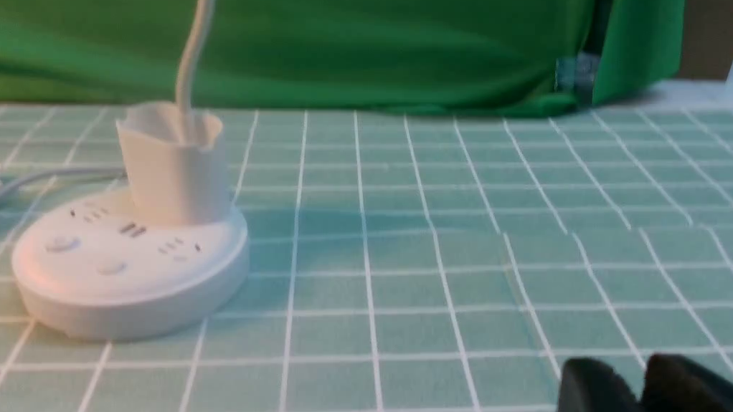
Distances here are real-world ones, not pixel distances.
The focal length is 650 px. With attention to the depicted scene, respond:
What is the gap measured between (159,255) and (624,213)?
0.324 metres

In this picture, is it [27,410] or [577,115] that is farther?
[577,115]

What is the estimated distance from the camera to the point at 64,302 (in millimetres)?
342

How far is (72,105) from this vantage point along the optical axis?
2.025 feet

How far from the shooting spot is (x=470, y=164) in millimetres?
541

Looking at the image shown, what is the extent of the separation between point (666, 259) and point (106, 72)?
1.631 feet

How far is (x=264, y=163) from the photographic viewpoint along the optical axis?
1.749 feet

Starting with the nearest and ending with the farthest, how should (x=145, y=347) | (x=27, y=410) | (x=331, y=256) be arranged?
(x=27, y=410) < (x=145, y=347) < (x=331, y=256)

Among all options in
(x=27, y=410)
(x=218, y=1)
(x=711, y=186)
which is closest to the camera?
(x=27, y=410)

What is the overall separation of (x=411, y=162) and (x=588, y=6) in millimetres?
213

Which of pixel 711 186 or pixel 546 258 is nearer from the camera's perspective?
pixel 546 258

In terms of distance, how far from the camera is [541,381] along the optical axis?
1.082 ft

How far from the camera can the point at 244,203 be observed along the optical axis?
1.564 ft

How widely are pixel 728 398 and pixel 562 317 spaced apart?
28.3 cm

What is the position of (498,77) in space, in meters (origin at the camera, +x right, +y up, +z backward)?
(0.124, 0.120, -0.612)

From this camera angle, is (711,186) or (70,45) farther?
(70,45)

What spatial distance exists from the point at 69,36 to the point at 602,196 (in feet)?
1.564

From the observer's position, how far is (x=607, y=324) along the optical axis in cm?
36.8

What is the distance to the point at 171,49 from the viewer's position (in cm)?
60.0

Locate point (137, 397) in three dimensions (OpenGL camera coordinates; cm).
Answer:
(-11.2, -9.4, -31.7)

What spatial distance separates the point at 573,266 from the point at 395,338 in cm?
13.6

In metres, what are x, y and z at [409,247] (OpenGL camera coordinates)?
(0.029, -0.028, -0.433)

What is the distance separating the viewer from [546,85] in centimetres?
61.5
